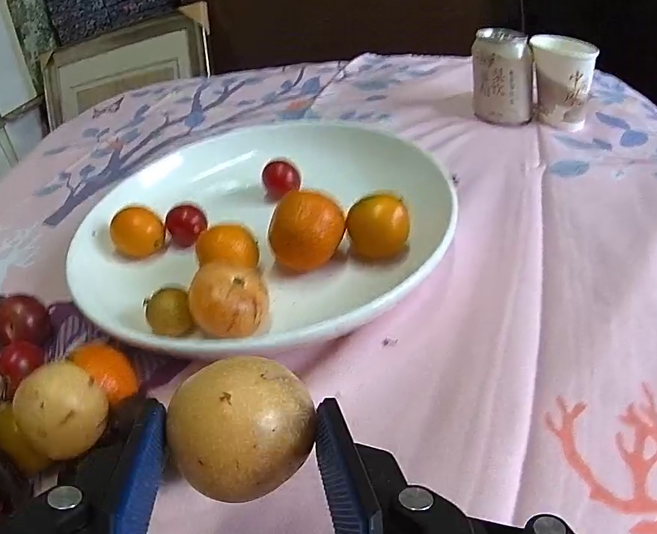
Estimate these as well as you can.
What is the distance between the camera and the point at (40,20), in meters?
Approx. 1.27 meters.
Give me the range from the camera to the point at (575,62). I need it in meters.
Approx. 0.36 meters.
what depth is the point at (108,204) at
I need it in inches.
Approx. 13 inches.
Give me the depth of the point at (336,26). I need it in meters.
Approx. 1.13 meters.
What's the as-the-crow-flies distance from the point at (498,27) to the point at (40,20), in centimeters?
Approx. 152 centimeters.
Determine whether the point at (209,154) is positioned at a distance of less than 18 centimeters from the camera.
No.
